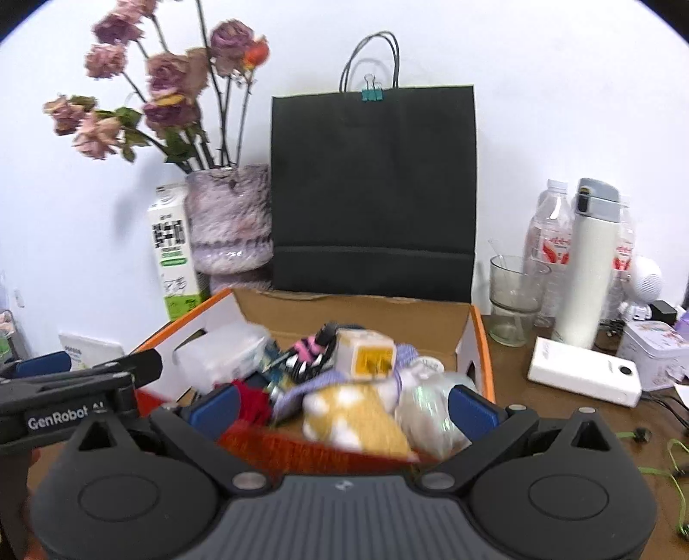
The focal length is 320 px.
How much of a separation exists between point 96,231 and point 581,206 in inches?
37.45

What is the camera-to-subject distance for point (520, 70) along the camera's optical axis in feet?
1.075

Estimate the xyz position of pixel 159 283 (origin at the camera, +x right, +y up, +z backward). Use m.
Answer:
(-0.410, 0.059, -0.616)

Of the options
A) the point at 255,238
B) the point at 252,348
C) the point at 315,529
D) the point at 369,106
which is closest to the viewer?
the point at 315,529

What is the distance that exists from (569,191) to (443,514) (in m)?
0.514

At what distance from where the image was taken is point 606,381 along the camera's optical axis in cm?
26.2

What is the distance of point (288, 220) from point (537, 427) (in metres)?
0.370

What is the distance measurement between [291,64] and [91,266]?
70.2 centimetres

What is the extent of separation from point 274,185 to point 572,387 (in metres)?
0.433

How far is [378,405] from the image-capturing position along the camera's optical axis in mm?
241

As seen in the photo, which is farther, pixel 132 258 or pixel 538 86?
pixel 132 258

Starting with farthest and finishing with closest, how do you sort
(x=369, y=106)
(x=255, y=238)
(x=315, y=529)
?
1. (x=255, y=238)
2. (x=369, y=106)
3. (x=315, y=529)

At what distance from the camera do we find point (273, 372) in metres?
0.277

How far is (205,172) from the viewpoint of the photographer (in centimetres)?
36.3

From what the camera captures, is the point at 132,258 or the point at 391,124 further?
the point at 132,258

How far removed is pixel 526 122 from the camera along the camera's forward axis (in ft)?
1.194

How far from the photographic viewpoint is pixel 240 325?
32.1cm

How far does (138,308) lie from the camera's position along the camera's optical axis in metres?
0.660

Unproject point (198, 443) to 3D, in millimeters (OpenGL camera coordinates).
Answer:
(-36, -32, -67)

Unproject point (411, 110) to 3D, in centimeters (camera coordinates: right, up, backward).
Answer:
(7.5, 23.0, -31.2)

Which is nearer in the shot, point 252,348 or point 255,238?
point 252,348

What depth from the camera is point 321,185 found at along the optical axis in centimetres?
37.0

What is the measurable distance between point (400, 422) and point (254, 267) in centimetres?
30.1
